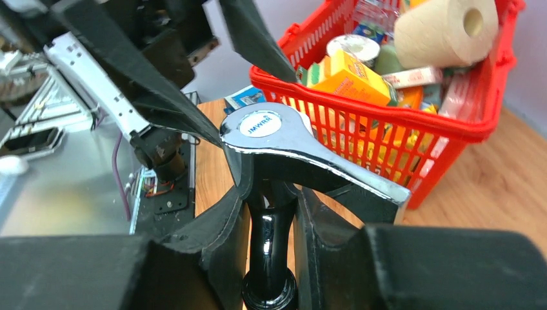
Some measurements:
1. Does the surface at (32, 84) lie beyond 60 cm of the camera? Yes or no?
Yes.
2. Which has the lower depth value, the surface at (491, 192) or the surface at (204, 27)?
The surface at (204, 27).
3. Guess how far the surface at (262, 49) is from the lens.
21.7 cm.
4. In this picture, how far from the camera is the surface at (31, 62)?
113.1 cm.
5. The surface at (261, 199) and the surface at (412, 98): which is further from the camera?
The surface at (412, 98).
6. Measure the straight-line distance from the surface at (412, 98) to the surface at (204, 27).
40.3 cm.
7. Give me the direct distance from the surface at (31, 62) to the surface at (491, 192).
158.7 cm.
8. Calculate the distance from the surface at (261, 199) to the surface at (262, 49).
15.0 cm.
